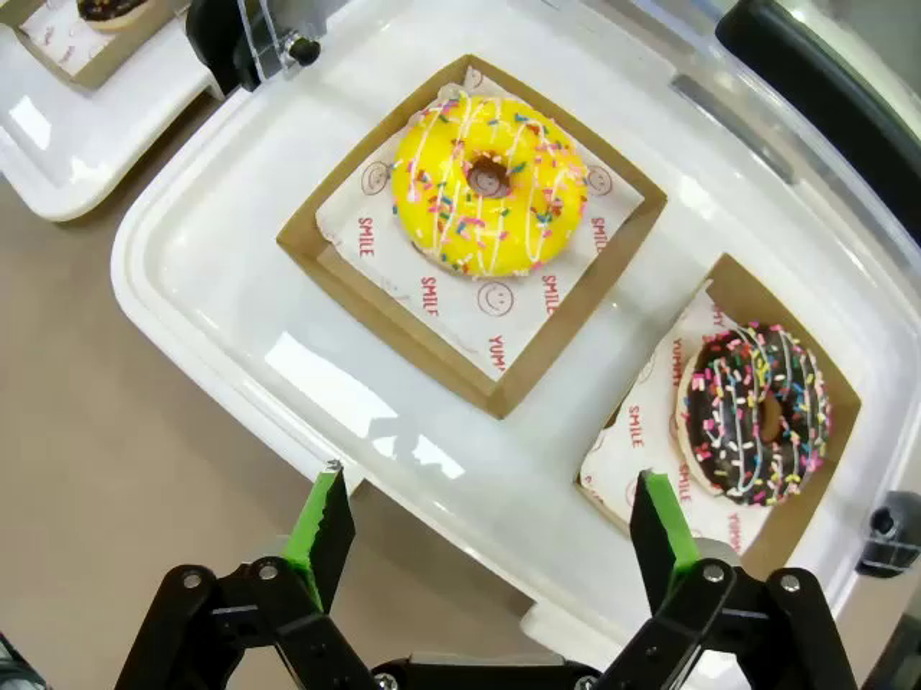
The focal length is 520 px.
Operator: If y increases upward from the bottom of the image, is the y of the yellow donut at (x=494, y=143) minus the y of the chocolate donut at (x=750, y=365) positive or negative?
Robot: positive
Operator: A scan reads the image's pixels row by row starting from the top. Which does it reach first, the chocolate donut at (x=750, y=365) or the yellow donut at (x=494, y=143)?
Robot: the yellow donut
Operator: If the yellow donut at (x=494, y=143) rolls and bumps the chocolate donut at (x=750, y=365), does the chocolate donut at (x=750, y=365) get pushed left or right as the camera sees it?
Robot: right
